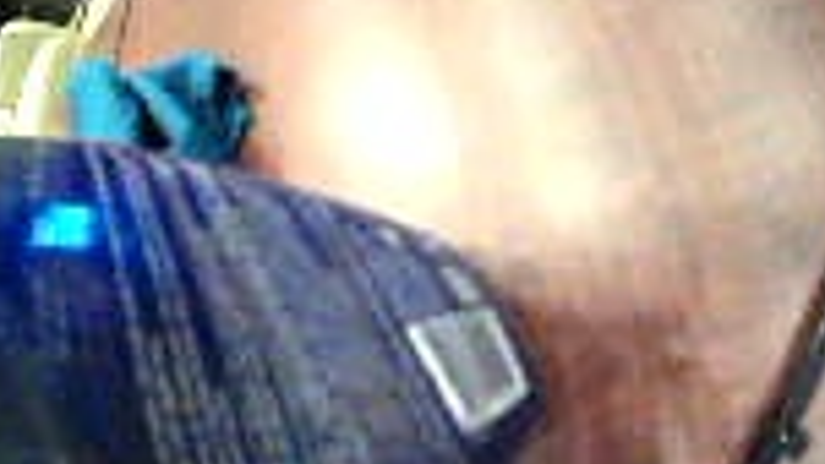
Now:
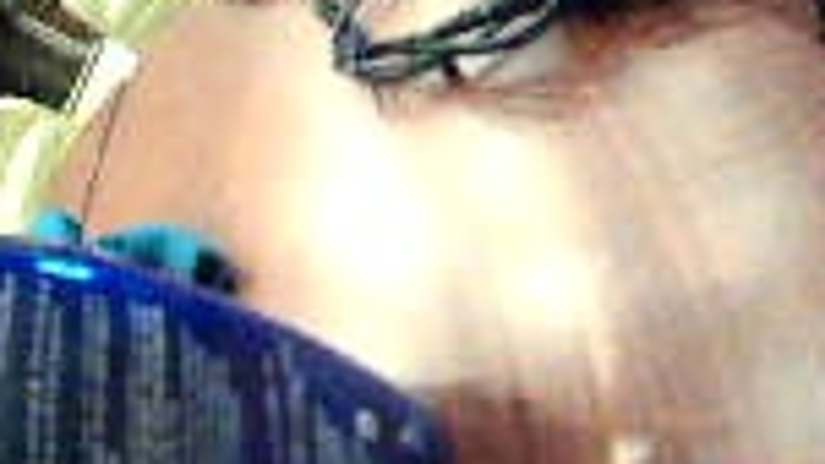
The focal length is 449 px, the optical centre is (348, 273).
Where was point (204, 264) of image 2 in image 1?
[221, 79]
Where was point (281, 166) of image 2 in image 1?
[287, 6]
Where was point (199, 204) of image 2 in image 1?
[218, 52]
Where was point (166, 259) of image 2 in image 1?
[189, 81]
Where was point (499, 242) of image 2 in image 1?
[454, 24]
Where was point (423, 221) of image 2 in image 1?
[398, 20]
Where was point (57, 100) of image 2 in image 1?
[62, 19]
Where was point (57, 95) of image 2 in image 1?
[62, 14]
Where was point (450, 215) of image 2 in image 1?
[418, 12]
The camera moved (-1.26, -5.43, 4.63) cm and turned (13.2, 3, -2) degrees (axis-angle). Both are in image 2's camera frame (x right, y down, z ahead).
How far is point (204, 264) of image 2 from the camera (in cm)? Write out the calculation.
Match in image 1: (221, 79)
Lens distortion: too large to triangulate
Depth ≈ 22.6 cm
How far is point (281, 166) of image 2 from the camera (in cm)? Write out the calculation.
Match in image 1: (287, 6)
Lens distortion: too large to triangulate
Depth ≈ 24.4 cm
